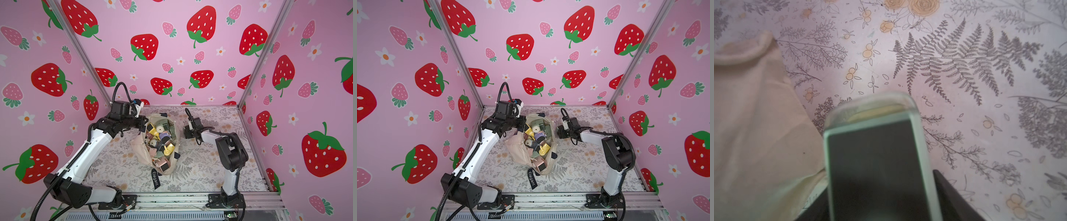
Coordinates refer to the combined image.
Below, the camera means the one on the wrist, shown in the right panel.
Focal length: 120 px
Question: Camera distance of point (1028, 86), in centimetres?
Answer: 12.6 cm from the camera.

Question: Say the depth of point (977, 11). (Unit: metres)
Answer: Estimated at 0.153 m.

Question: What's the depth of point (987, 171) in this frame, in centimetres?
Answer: Close to 11.7 cm.

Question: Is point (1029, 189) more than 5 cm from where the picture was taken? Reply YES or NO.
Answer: YES

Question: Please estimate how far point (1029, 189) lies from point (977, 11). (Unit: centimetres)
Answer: Roughly 18.5 cm.

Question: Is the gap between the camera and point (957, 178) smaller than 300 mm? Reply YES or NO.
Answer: YES

